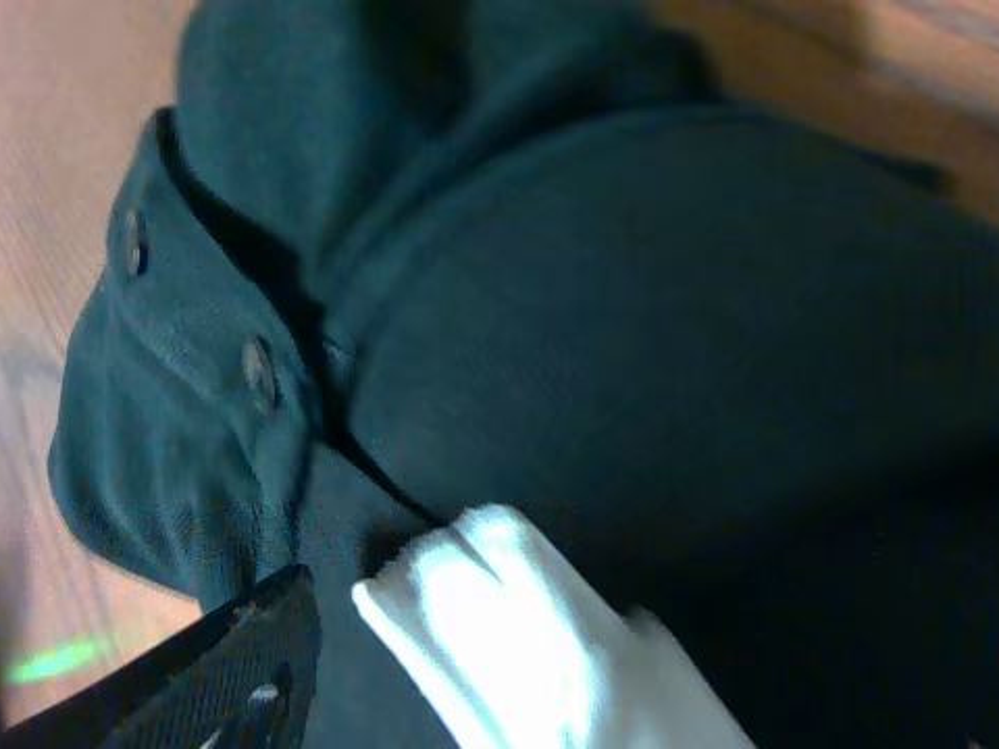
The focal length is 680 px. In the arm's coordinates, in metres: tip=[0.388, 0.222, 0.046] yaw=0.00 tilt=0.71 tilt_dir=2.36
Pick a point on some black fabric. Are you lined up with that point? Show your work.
Black fabric: pixel (627, 315)
Spot straight below the gripper: (581, 619)
Error right in the picture ≈ 0.010 m
Error up in the picture ≈ 0.042 m
Picture right, in the arm's axes = (cos(yaw), sin(yaw)) = (cos(0.00), sin(0.00)) = (1.000, 0.000)
Picture up, in the arm's axes = (-sin(yaw), cos(yaw)) = (0.000, 1.000)
Move = error right × picture right + error up × picture up = 0.010 × (1.000, 0.000) + 0.042 × (0.000, 1.000) = (0.010, 0.042) m
Goal = tip + move = (0.388, 0.222) + (0.010, 0.042) = (0.398, 0.264) m
Distance to move = √(0.010² + 0.042²) = 0.043 m
Lined up (within 0.02 m)? 0.043 ≥ 0.02, so no
